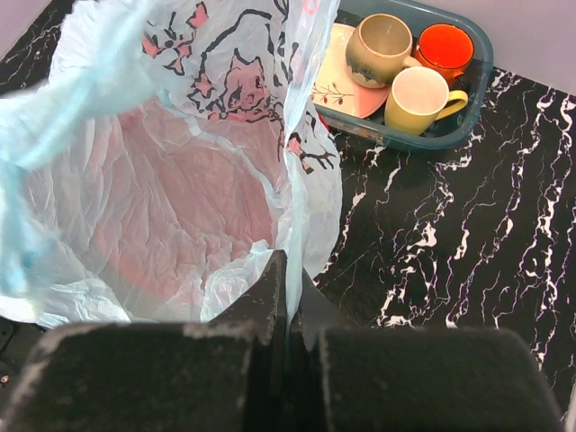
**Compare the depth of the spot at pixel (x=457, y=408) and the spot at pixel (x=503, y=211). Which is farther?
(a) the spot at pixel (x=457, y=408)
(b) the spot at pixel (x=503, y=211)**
b

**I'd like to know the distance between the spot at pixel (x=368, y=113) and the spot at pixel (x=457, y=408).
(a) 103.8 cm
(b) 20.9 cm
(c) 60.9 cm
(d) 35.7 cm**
c

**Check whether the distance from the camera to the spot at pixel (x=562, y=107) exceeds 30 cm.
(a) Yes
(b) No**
a

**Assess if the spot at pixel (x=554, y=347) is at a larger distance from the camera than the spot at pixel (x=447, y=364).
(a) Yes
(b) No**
a

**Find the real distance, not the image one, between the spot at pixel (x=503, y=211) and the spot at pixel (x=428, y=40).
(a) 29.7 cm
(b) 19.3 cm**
a

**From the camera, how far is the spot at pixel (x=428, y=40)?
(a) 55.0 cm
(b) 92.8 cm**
a

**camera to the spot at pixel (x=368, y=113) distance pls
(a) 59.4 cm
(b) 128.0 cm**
a

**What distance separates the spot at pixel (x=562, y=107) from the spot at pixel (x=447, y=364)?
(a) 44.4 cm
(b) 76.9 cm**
b

